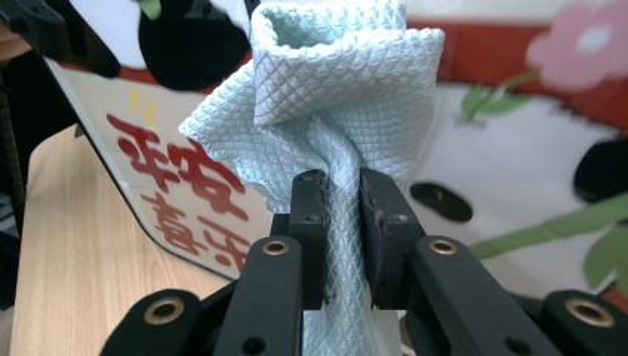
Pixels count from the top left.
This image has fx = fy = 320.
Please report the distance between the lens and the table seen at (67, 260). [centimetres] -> About 29.0cm
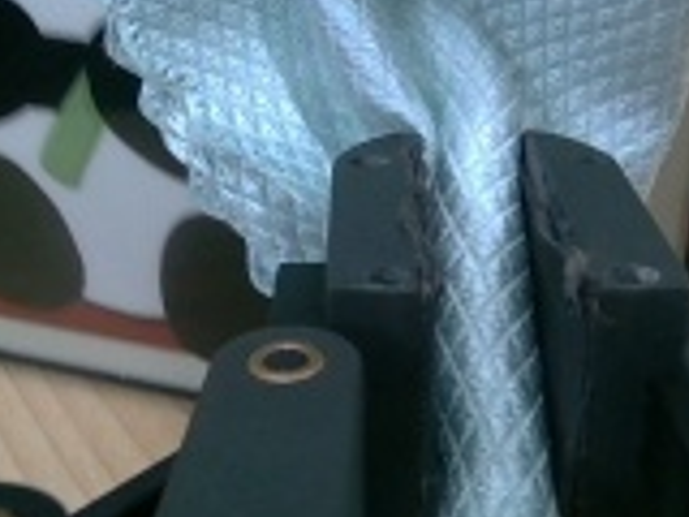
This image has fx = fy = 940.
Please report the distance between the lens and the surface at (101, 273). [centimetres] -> About 18.3cm
